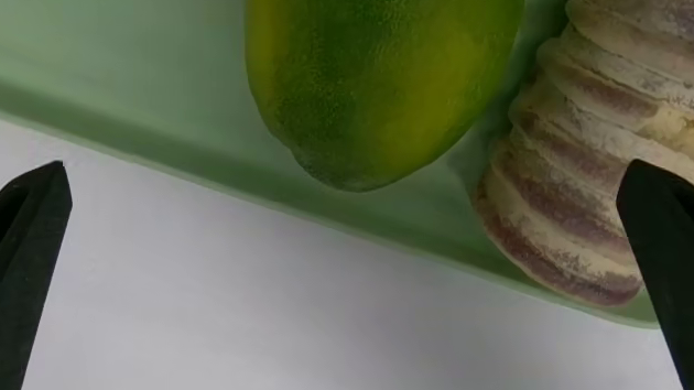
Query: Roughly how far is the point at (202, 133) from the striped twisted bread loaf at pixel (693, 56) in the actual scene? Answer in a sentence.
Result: Between the point at (202, 133) and the striped twisted bread loaf at pixel (693, 56), the distance is 5.3 in.
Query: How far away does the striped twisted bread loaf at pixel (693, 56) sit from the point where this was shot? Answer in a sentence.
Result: The camera is separated from the striped twisted bread loaf at pixel (693, 56) by 6.8 in.
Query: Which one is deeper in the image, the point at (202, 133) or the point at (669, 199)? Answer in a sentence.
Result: Out of the point at (669, 199) and the point at (202, 133), the one further from the camera is the point at (202, 133).
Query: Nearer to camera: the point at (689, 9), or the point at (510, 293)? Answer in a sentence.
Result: Looking at the point at (689, 9) and the point at (510, 293), what sits nearer the lens is the point at (689, 9).
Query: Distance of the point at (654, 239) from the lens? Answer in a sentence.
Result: The point at (654, 239) appears at a camera distance of 4.4 in.
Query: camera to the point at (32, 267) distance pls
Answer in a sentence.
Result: The camera is separated from the point at (32, 267) by 3.9 in.
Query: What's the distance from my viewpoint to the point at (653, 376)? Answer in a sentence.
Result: The point at (653, 376) has a depth from the camera of 10.5 in.
